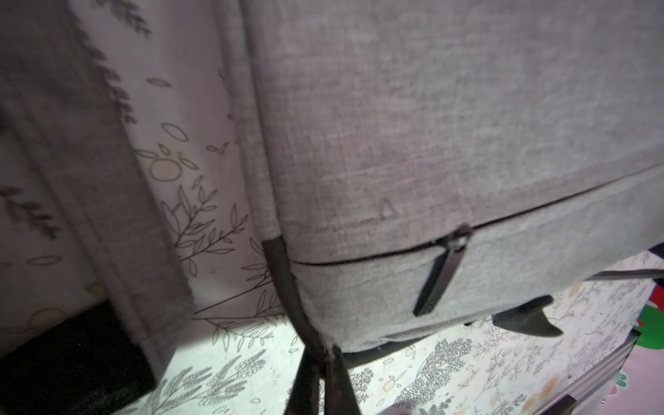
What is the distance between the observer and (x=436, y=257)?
7.2 cm

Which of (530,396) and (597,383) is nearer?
(530,396)

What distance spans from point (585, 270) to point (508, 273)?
0.077 metres

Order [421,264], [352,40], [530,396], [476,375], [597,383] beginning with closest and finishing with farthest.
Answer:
1. [352,40]
2. [421,264]
3. [476,375]
4. [530,396]
5. [597,383]

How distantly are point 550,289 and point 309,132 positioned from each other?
161mm

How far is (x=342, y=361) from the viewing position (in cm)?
7.7

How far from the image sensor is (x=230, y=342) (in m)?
0.094

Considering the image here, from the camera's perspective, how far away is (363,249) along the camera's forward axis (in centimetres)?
6.6

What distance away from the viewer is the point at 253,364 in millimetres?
102

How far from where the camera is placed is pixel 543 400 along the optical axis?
316 mm

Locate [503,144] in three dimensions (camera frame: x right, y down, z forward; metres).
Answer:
(0.050, -0.017, 0.066)

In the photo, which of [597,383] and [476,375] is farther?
[597,383]

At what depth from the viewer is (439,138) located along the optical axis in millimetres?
61

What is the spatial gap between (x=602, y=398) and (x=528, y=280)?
0.597m

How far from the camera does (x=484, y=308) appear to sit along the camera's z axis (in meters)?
0.111

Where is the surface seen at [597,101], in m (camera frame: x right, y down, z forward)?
(0.083, -0.031, 0.071)

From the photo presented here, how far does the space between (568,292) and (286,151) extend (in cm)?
30.8
